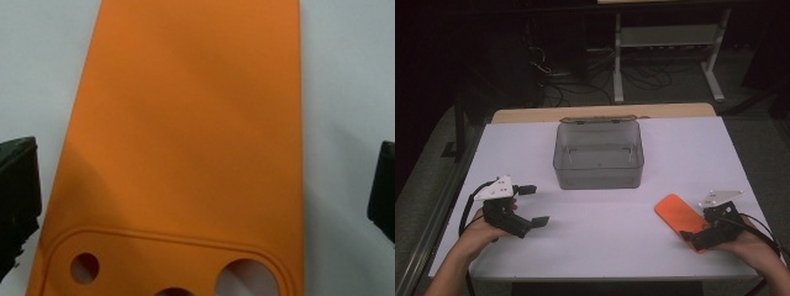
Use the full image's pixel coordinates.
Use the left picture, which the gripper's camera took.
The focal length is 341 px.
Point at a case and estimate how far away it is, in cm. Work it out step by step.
Position in the image: (191, 92)
Endpoints: (67, 134), (300, 134)
Apparent size = 300 - 67 = 233 px
Actual size ≈ 7.2 cm
Depth = focal length · actual size / apparent size = 341 · 7.2 / 233 = 10.5 cm
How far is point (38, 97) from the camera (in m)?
0.124
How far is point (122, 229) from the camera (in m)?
0.094
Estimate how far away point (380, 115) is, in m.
0.120
